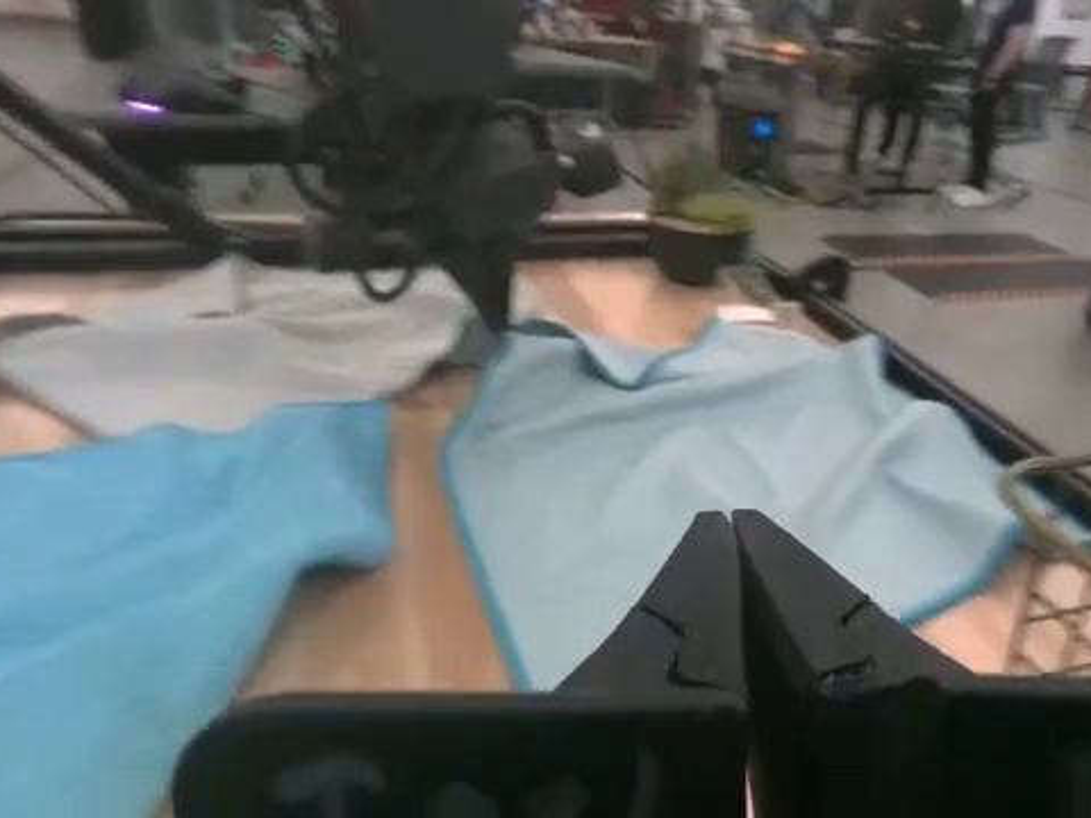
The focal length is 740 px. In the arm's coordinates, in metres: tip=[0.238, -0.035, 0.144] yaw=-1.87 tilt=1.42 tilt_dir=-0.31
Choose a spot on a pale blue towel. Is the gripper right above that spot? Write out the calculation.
Pale blue towel: pixel (117, 553)
Where the gripper would land: below the image
Gap right in the image ~ -0.229 m
Gap up in the image ~ 0.165 m
Image right, in the arm's axes = (cos(yaw), sin(yaw)) = (cos(-1.87), sin(-1.87)) = (-0.295, -0.956)
Image up, in the arm's axes = (-sin(yaw), cos(yaw)) = (0.956, -0.295)
Move = gap right * image right + gap up * image up = -0.229 * (-0.295, -0.956) + 0.165 * (0.956, -0.295) = (0.225, 0.170) m
New position = tip + move = (0.238, -0.035) + (0.225, 0.170) = (0.463, 0.135) m
Length of the move = sqrt(0.225**2 + 0.170**2) = 0.282 m
Lined up (within 0.02 m)? 0.282 >= 0.02, so no
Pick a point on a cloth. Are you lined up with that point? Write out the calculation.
Cloth: pixel (612, 439)
Where the gripper would land: below the image
Gap right in the image ~ -0.015 m
Gap up in the image ~ 0.296 m
Image right, in the arm's axes = (cos(yaw), sin(yaw)) = (cos(-1.87), sin(-1.87)) = (-0.295, -0.956)
Image up, in the arm's axes = (-sin(yaw), cos(yaw)) = (0.956, -0.295)
Move = gap right * image right + gap up * image up = -0.015 * (-0.295, -0.956) + 0.296 * (0.956, -0.295) = (0.287, -0.073) m
New position = tip + move = (0.238, -0.035) + (0.287, -0.073) = (0.525, -0.108) m
Length of the move = sqrt(0.287**2 + (-0.073)**2) = 0.296 m
Lined up (within 0.02 m)? 0.296 >= 0.02, so no
